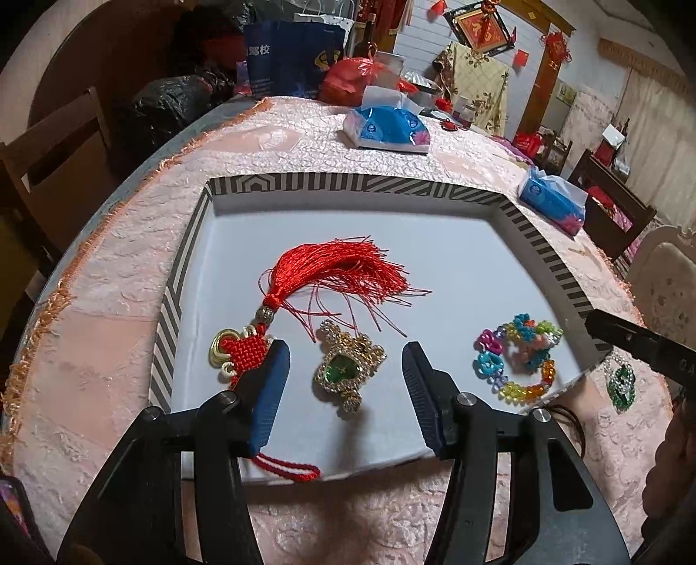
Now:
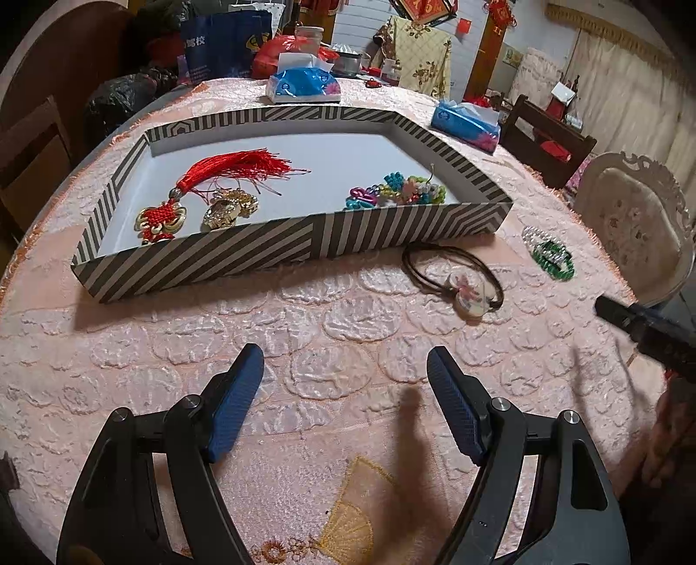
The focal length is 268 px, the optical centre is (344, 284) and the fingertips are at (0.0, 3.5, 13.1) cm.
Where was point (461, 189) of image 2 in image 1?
[563, 314]
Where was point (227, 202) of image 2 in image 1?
[351, 362]
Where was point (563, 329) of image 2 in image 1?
[615, 468]
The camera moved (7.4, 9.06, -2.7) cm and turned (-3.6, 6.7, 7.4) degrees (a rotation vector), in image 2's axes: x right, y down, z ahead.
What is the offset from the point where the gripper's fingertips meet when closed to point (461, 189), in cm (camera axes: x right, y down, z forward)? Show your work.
In image 1: (563, 314)
Lens distortion: too large to triangulate
Depth ≈ 24.6 cm
Right of the camera ≈ 12.1 cm
Down from the camera ≈ -9.8 cm
From the fingertips = (right, down, depth) − fingertips = (12.1, -9.8, 24.6) − (0.0, 3.5, 13.1) = (12.1, -13.3, 11.5) cm
Would closing now pinch that exact spot? no
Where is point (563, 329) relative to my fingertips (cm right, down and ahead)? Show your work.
In image 1: (615, 468)
Lens distortion: too large to triangulate
Depth ≈ 16.3 cm
Right of the camera ≈ 17.9 cm
Down from the camera ≈ 3.7 cm
From the fingertips = (right, down, depth) − fingertips = (17.9, 3.7, 16.3) − (0.0, 3.5, 13.1) = (17.9, 0.2, 3.2) cm
Would closing now pinch that exact spot? no
